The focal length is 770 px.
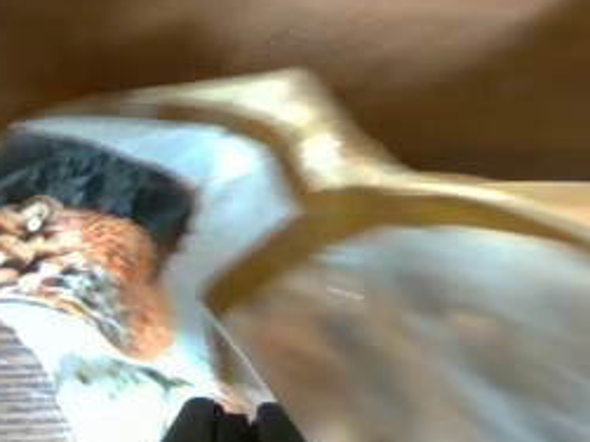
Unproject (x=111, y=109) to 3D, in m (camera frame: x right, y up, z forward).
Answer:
(-0.024, 0.015, 0.098)

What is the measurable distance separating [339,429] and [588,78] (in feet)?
0.223

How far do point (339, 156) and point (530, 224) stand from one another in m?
0.034

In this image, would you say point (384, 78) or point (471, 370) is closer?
point (384, 78)

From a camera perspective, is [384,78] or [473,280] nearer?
[384,78]

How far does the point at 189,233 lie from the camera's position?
110mm

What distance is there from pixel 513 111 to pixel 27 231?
7.1 cm

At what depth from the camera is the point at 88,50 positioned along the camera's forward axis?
9.3 cm

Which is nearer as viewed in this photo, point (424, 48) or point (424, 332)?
point (424, 48)

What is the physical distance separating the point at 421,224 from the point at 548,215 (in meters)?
0.020

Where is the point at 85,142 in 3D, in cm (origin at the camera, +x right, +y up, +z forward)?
(-2.8, 1.0, 9.9)

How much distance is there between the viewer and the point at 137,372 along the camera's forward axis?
0.120m

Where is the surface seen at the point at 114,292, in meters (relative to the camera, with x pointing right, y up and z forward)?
(-0.027, -0.010, 0.111)

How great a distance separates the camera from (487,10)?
99 mm

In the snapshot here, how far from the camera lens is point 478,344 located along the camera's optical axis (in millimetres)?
129

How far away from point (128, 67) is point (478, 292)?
0.214ft

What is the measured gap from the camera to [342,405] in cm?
12.9

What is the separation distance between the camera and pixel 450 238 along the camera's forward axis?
0.119m

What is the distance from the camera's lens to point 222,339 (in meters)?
0.121

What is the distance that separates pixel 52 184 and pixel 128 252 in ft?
0.049

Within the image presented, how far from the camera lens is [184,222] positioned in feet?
0.358
